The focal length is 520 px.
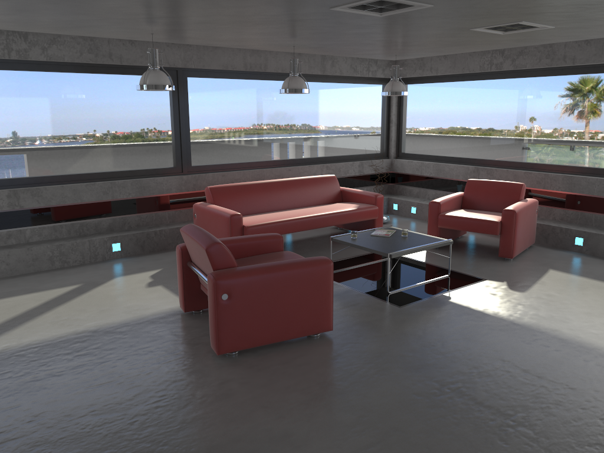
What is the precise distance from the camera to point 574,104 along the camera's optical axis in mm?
7356

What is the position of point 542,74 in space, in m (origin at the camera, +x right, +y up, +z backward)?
(3.50, 2.21, -7.60)

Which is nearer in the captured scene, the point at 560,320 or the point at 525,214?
the point at 560,320

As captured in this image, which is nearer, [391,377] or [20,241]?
[391,377]

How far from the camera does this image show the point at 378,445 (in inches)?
117

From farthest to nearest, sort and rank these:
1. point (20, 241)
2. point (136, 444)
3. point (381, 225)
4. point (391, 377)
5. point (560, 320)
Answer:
1. point (381, 225)
2. point (20, 241)
3. point (560, 320)
4. point (391, 377)
5. point (136, 444)

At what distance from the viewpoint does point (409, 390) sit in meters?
3.56

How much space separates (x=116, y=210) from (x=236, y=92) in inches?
100

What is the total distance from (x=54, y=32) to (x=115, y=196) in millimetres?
2302

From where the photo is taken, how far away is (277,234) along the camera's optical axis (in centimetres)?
518

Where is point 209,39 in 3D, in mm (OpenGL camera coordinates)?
(-1019, 2068, -5776)

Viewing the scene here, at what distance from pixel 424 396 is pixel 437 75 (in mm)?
6834

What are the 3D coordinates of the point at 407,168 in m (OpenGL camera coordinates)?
(1.97, 1.08, -9.71)

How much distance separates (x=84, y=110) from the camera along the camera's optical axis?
6.70 metres

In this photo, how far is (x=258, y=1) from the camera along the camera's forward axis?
3.82 meters

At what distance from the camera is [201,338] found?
4377mm

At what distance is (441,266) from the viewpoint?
20.9ft

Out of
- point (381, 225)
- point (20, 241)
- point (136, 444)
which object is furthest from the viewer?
point (381, 225)

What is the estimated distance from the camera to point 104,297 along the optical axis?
5.36 meters

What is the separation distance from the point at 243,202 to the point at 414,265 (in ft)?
8.02

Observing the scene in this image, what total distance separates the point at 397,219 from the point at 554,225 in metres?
2.64

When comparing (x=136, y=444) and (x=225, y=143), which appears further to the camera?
(x=225, y=143)

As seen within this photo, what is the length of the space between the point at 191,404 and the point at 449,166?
680cm
